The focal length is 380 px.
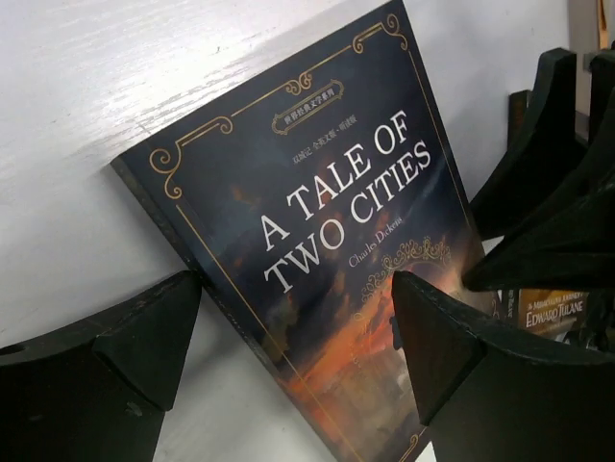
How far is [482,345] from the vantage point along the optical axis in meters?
0.076

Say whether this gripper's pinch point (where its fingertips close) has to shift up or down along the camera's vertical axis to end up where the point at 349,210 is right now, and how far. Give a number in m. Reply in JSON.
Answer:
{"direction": "up", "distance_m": 0.028}

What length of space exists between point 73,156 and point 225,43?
0.075 meters

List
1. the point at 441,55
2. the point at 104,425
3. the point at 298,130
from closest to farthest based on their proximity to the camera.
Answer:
1. the point at 104,425
2. the point at 298,130
3. the point at 441,55

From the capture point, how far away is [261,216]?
14.4 centimetres

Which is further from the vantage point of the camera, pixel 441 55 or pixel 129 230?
pixel 441 55

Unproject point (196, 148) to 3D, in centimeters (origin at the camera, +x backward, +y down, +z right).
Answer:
(-12.9, -3.0, -3.9)

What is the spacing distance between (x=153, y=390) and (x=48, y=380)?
0.152 feet

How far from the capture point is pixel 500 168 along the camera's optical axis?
0.747ft

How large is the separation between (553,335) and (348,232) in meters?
0.263

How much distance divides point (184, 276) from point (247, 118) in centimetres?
6.2

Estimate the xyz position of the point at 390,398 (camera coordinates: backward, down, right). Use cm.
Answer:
(-19.4, 8.4, 4.2)

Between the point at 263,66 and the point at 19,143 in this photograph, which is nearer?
the point at 19,143

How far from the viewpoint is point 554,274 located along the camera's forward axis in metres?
0.198

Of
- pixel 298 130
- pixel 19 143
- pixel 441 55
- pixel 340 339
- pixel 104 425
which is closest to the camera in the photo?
pixel 104 425

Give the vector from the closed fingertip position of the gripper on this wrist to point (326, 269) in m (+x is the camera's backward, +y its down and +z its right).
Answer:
(-0.013, -0.002, 0.013)

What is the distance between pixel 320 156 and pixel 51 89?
0.096 meters

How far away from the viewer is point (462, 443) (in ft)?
0.283

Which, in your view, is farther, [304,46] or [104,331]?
[304,46]

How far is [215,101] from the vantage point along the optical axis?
5.17 inches

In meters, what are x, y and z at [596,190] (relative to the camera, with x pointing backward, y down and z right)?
(-0.165, -0.021, 0.127)

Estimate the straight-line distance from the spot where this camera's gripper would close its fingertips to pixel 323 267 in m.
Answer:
0.017

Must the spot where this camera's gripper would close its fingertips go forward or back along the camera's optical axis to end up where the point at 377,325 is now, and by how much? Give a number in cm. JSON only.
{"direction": "forward", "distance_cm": 3.3}

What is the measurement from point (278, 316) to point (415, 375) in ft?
0.189

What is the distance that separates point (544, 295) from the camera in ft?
1.011

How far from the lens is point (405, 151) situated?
18.2 cm

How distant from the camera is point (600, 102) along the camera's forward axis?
0.180 meters
